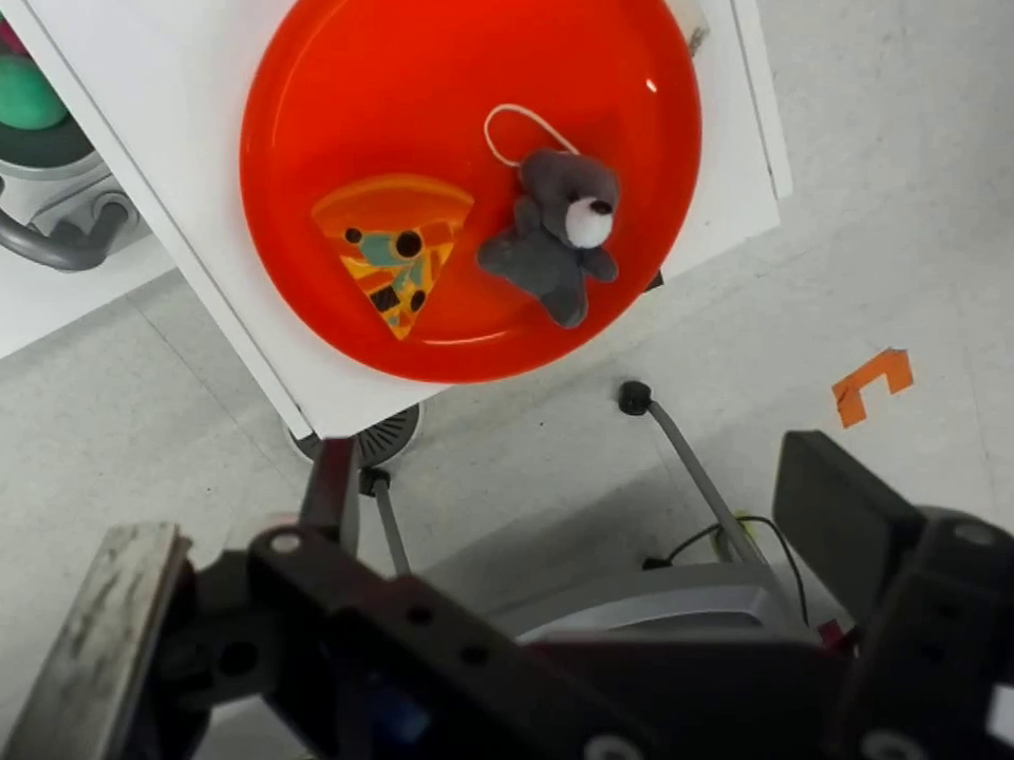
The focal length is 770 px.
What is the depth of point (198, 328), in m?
1.250
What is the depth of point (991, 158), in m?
1.233
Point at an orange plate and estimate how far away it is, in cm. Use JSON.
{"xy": [382, 80], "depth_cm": 30.0}
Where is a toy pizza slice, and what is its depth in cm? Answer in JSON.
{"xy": [392, 220], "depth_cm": 30.7}
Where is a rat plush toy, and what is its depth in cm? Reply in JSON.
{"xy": [546, 251], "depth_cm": 31.1}
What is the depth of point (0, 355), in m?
0.735
